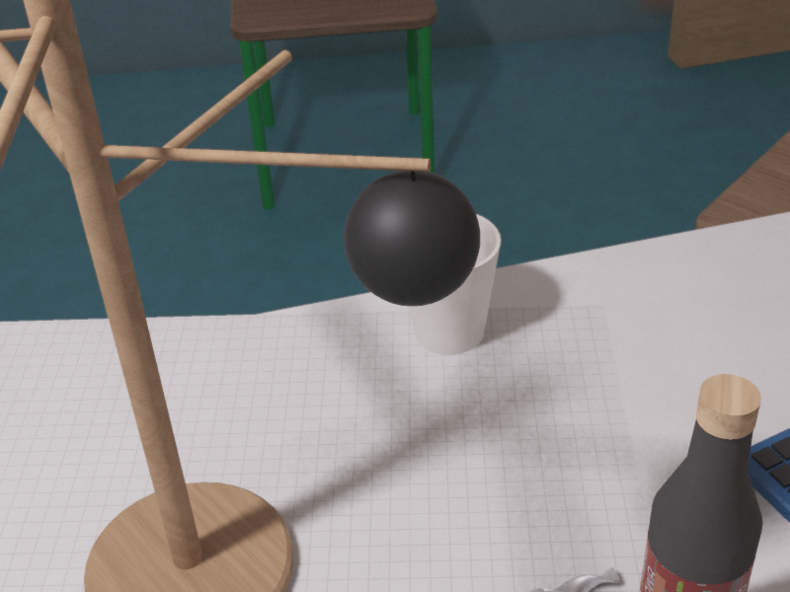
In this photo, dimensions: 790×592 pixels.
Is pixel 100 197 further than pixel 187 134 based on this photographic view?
No

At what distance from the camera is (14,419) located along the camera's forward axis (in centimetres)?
91.4

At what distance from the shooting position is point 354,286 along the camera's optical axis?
8.003 ft

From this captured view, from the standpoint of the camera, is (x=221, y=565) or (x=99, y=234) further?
(x=221, y=565)

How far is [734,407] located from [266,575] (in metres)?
0.350

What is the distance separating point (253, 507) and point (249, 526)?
0.017 meters

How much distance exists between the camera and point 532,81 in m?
3.096

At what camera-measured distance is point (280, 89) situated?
312.4cm

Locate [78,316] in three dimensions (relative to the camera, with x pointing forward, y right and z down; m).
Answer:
(2.403, -0.666, 0.043)

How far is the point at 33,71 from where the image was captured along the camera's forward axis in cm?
47.9

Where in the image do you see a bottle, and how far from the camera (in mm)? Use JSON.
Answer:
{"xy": [709, 499], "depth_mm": 601}

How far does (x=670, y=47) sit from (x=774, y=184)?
4.539ft

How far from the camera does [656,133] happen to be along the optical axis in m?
2.861

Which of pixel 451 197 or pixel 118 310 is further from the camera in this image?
pixel 118 310

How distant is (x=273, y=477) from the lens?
0.855 meters

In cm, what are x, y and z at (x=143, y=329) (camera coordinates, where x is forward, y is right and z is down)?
(64.6, -14.2, 1.9)

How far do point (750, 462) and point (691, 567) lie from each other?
0.750 feet

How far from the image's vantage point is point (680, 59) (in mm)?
3092
